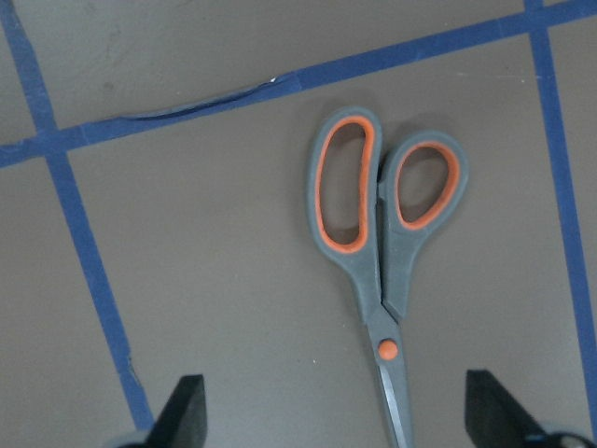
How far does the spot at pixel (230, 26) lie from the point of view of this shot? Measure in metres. ~0.200 m.
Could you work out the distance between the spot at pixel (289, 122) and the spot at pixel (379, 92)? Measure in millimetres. ~46 mm.
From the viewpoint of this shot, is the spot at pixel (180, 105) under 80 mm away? No.
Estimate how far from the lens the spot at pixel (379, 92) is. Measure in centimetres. ~20.9 cm.
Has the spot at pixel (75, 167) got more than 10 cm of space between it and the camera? Yes.
